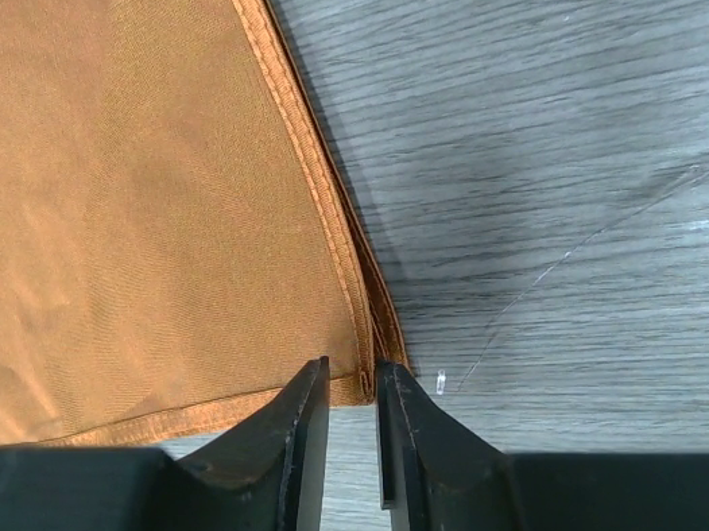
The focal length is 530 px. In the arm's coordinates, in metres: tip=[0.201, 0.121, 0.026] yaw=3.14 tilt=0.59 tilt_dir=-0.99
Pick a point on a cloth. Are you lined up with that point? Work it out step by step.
Cloth: pixel (150, 247)
Where the gripper would land: (365, 358)
Gap right in the picture ≈ -0.076 m
Gap up in the picture ≈ 0.026 m
Picture right, in the arm's axes = (cos(yaw), sin(yaw)) = (cos(3.14), sin(3.14)) = (-1.000, 0.002)
Picture up, in the arm's axes = (-sin(yaw), cos(yaw)) = (-0.002, -1.000)
Move = gap right · picture right + gap up · picture up = -0.076 · (-1.000, 0.002) + 0.026 · (-0.002, -1.000) = (0.076, -0.026) m
New position = tip + move = (0.201, 0.121) + (0.076, -0.026) = (0.277, 0.095) m
Length of the move = √(0.076² + (-0.026)²) = 0.080 m
Lined up (within 0.02 m)? 0.080 ≥ 0.02, so no
